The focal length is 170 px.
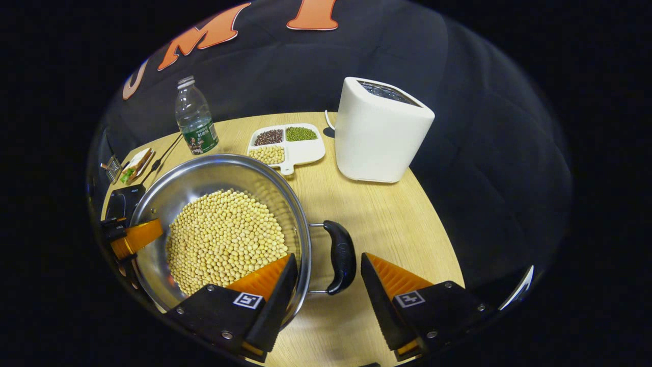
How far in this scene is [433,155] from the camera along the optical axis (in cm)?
58.6

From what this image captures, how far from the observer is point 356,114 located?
0.194m

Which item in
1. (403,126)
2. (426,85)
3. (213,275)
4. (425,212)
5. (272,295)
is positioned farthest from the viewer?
(426,85)

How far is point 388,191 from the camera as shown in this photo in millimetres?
271

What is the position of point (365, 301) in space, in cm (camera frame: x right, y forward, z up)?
(4.6, 14.5, -15.4)

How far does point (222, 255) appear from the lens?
0.496 feet

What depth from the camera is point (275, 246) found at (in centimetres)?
17.2

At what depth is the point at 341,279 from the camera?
115 mm

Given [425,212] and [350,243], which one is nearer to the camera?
[350,243]

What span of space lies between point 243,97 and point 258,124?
144 millimetres

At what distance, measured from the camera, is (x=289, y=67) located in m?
0.359

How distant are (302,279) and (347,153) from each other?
7.86 inches

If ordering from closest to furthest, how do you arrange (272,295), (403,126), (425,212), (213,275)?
(272,295) < (213,275) < (403,126) < (425,212)

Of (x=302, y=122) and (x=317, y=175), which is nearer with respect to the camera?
(x=317, y=175)

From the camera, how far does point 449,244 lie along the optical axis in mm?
201

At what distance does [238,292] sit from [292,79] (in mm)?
569

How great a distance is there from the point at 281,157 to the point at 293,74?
356mm

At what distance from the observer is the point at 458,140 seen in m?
0.455

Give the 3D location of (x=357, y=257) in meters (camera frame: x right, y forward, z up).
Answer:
(0.039, 0.188, -0.101)

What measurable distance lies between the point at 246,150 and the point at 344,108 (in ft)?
0.740

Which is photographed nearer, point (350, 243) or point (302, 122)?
point (350, 243)

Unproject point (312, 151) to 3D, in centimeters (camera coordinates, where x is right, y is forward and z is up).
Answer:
(-2.8, 30.5, 7.9)

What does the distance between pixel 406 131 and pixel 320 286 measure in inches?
9.72
